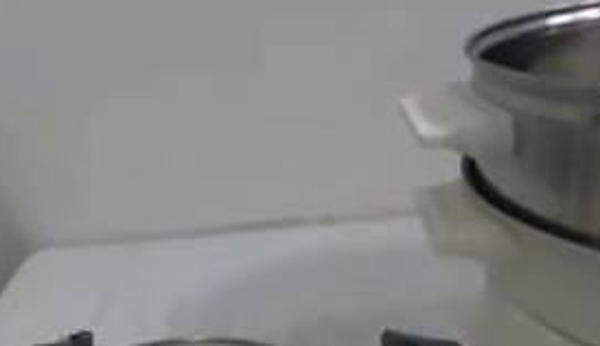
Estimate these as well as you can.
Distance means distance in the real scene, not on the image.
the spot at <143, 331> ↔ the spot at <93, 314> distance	2.5 inches
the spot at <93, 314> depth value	24.2 inches
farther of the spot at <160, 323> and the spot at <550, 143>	the spot at <160, 323>
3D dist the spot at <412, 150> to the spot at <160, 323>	12.3 inches
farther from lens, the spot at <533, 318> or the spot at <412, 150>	the spot at <412, 150>
